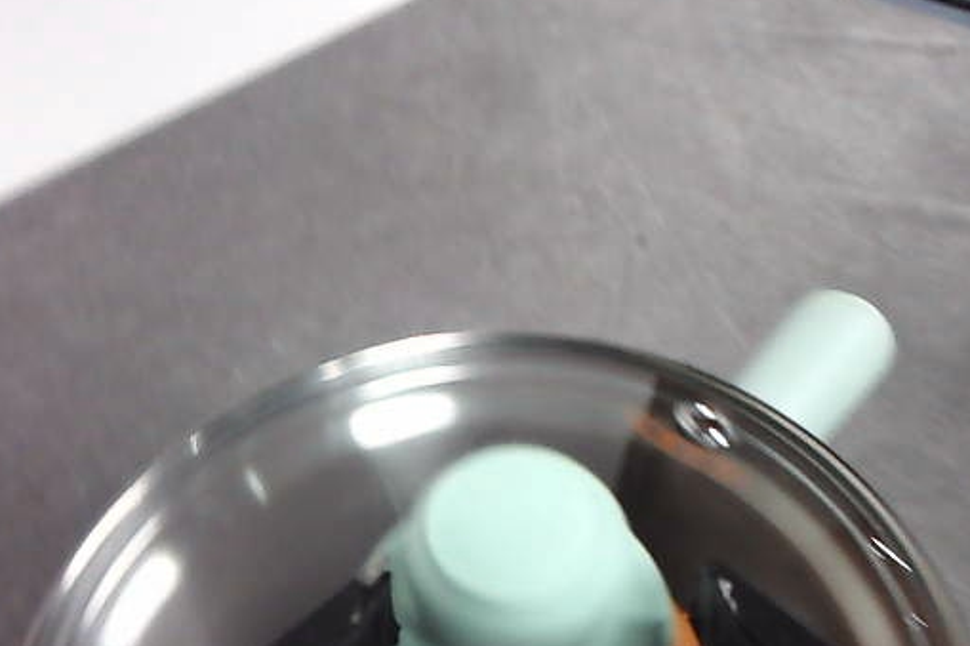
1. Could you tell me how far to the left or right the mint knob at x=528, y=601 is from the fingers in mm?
Left: 2 millimetres
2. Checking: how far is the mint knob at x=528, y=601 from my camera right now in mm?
Around 109 millimetres
